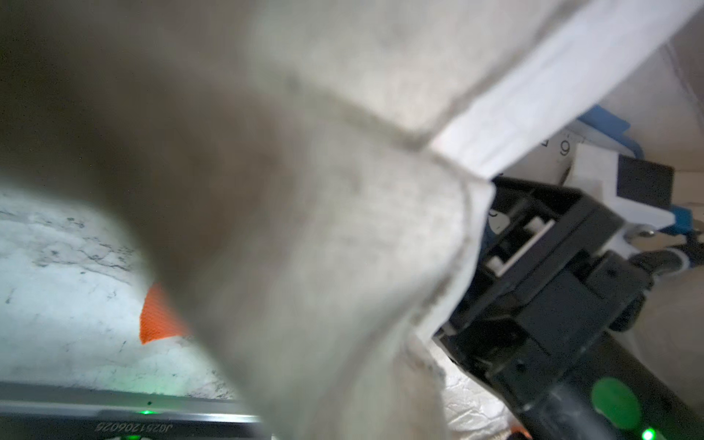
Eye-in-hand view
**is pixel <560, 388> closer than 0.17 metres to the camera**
Yes

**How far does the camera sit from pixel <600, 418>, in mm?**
85 millimetres or so.

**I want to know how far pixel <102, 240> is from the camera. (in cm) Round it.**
15 centimetres from the camera.

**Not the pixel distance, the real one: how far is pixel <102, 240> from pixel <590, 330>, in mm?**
Looks like 252 millimetres.

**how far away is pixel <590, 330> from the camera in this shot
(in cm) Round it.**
9 centimetres from the camera.

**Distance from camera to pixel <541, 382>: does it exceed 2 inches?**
Yes

